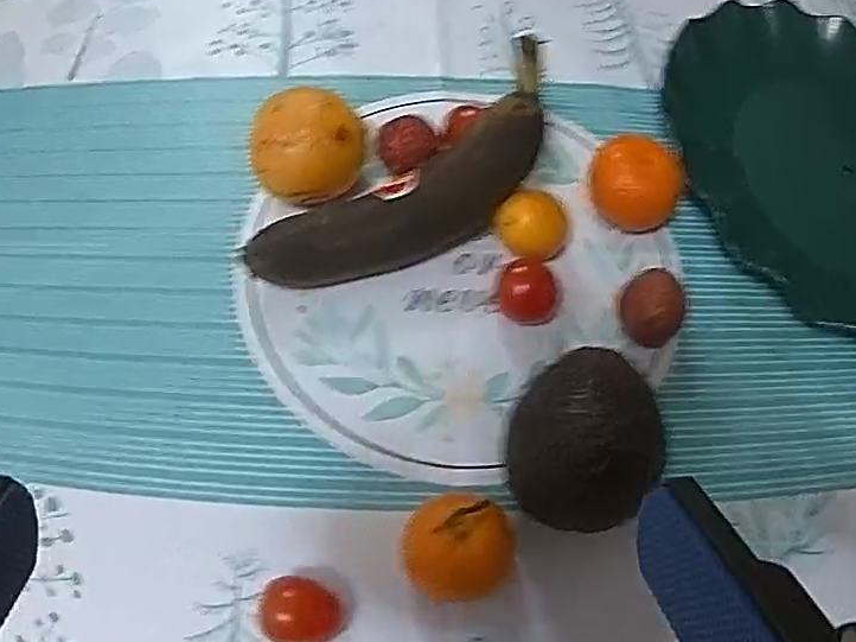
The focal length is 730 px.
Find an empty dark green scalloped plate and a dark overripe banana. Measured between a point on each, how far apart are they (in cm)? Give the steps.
Empty dark green scalloped plate: at (838, 176), depth ≈ 32.6 cm
Dark overripe banana: at (406, 217), depth ≈ 29.5 cm
Gap across the image ≈ 25.0 cm
Depth gap = 32.6 − 29.5 = 3.1 cm
Total distance = √(gap across the image² + depth gap²) = √(25.0² + 3.1²) = 25.2 cm
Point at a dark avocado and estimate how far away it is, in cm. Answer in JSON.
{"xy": [586, 439], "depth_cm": 22.1}
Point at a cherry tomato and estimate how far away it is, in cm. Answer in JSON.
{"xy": [301, 611], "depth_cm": 22.6}
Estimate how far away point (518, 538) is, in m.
0.255
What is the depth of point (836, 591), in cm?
22.7
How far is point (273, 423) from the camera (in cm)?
28.5
